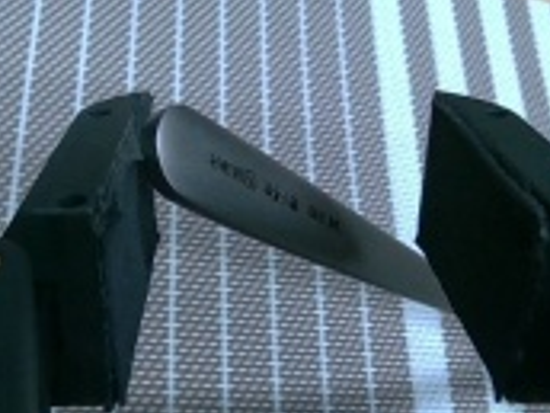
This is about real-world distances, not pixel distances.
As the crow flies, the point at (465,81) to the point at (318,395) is 11.7 cm.
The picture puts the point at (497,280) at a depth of 9.1 cm.
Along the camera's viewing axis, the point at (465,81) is 22.9 cm out.
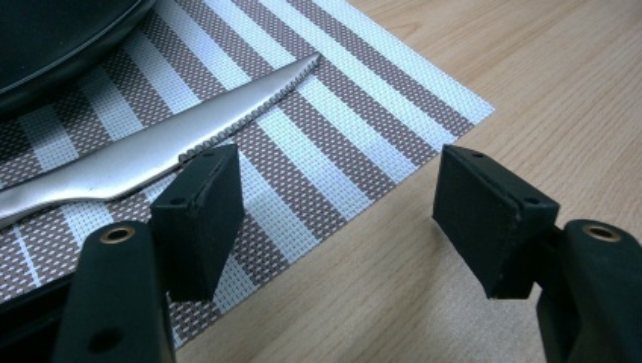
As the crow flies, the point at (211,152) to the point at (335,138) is 4.9 cm.
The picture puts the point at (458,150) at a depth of 9.1 cm.
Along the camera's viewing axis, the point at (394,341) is 9.0 cm out.
